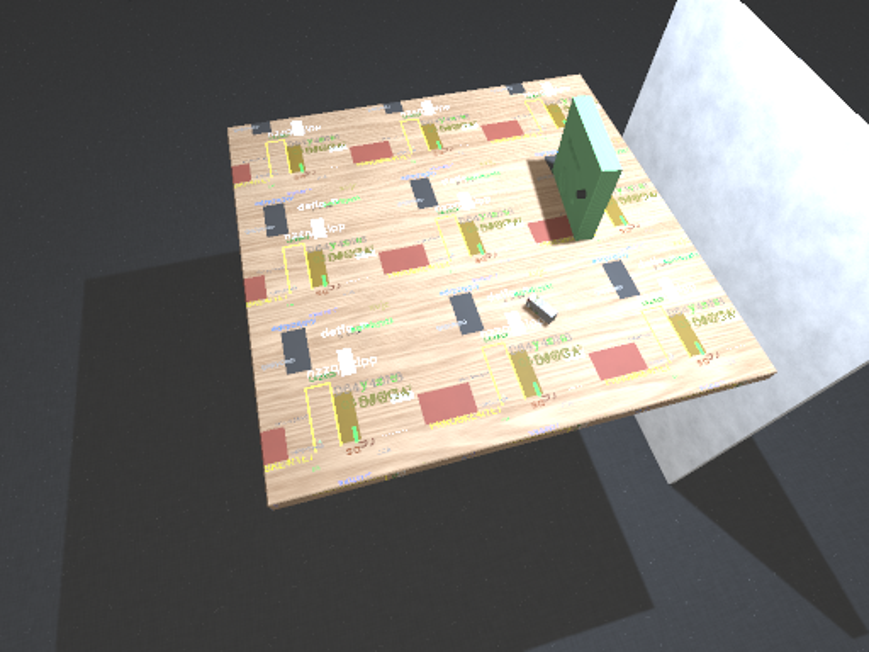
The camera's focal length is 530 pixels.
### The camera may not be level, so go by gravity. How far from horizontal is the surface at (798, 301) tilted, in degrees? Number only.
90

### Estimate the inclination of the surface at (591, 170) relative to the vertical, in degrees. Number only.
1

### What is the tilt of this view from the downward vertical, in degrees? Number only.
31

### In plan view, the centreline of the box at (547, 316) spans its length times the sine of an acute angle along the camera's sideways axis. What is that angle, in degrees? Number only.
46

